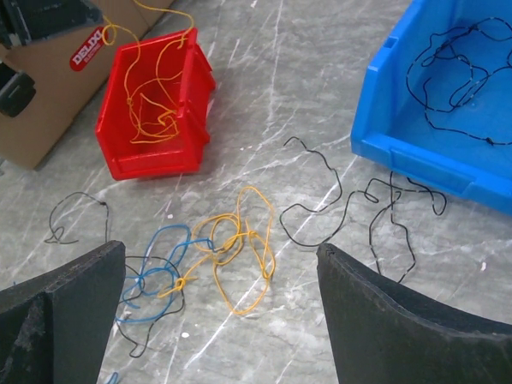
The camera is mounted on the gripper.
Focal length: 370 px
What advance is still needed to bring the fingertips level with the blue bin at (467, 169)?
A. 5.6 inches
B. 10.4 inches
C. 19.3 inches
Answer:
A.
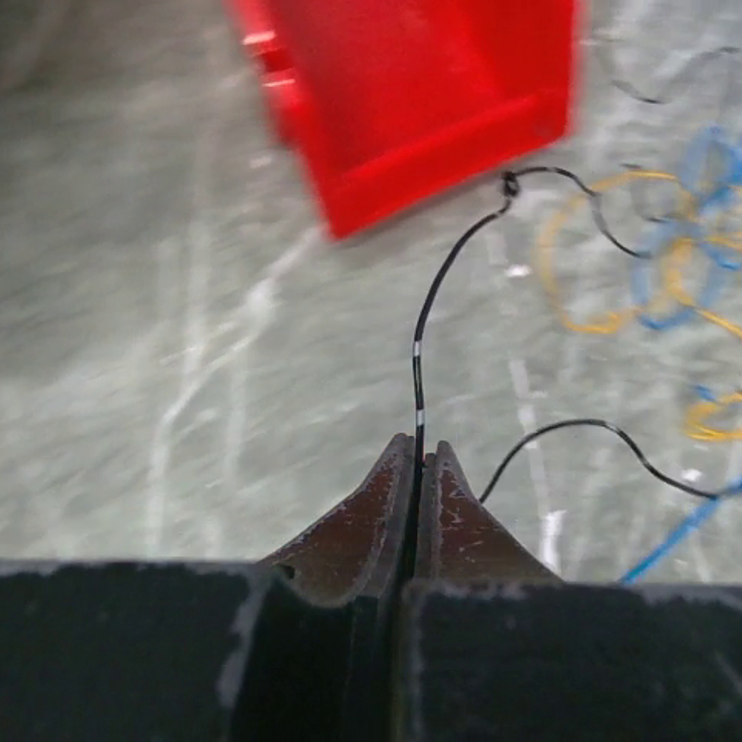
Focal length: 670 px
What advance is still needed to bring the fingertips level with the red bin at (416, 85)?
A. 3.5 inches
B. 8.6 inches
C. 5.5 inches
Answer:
B.
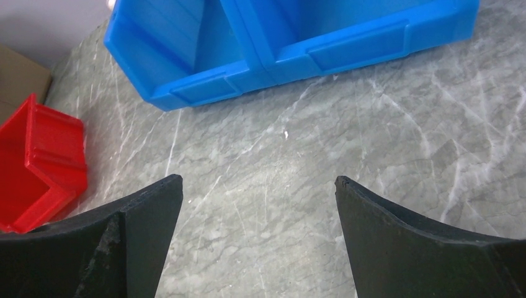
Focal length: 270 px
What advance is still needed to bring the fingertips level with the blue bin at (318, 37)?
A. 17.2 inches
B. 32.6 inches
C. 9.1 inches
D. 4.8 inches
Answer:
D.
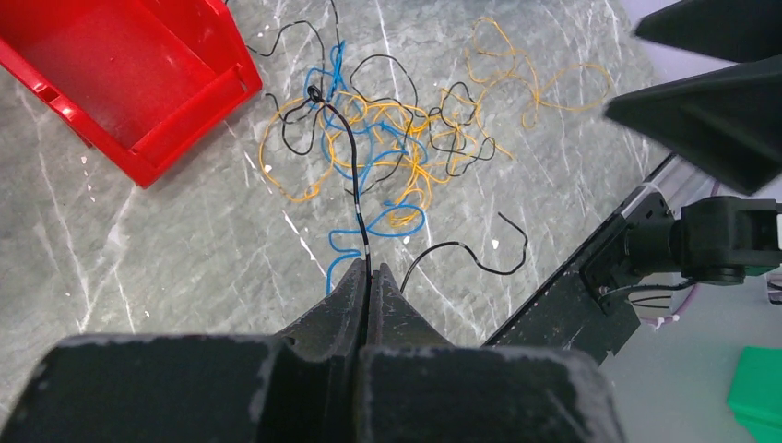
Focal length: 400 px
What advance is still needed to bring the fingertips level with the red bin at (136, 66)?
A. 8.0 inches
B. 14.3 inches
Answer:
A.
